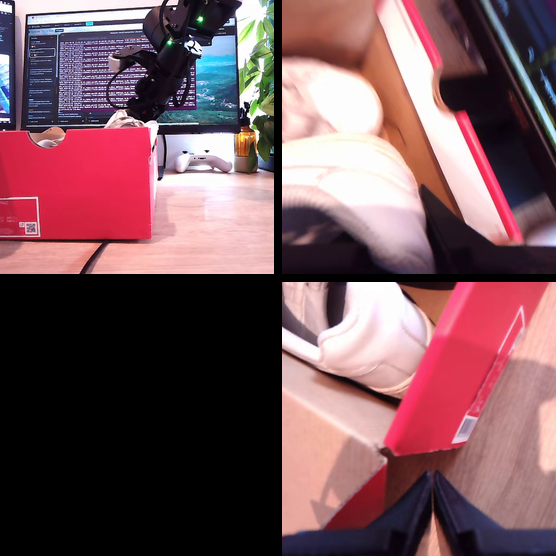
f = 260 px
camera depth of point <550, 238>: 29.9 cm.
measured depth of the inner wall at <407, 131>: 23.6 cm.
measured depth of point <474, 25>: 22.5 cm.
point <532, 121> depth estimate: 19.9 cm.
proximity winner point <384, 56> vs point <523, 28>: Point <523, 28>.
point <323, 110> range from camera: 19.9 cm.
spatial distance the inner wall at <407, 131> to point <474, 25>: 10.7 cm.
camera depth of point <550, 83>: 18.7 cm.
